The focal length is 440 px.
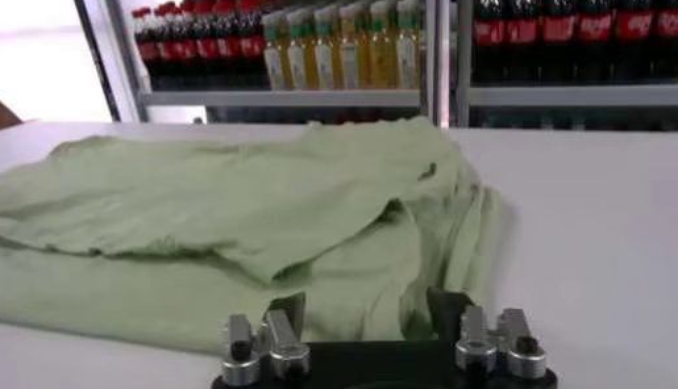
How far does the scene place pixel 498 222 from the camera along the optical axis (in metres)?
0.332

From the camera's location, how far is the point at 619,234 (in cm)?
30.2

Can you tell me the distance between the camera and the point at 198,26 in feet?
4.019

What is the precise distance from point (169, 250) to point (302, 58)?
0.899 m

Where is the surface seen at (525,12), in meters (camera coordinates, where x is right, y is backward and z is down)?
(0.398, -0.918, -0.387)

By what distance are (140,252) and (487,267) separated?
0.847ft

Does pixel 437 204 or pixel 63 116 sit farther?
pixel 63 116

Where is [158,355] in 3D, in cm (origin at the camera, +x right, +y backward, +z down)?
(-10.1, -24.6, 9.1)

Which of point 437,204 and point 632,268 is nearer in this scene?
point 632,268

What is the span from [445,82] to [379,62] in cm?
22.1

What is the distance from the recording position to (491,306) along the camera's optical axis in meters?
0.251

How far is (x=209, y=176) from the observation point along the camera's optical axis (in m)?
0.478

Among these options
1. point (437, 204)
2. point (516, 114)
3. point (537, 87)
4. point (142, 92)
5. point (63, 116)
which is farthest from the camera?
point (63, 116)

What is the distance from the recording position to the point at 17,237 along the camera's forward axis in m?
0.382

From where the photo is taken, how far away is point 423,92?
0.954 meters

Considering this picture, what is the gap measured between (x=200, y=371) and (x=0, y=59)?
9.746 ft

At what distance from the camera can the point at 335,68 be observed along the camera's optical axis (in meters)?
1.124

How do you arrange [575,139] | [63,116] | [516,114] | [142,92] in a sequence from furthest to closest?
[63,116] → [142,92] → [516,114] → [575,139]

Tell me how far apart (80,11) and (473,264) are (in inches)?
52.67

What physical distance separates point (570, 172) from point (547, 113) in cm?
81.1

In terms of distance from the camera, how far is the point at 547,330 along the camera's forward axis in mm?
230

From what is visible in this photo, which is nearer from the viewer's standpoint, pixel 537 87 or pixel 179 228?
pixel 179 228

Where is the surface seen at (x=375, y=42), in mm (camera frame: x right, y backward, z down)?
(90, -1065, -367)
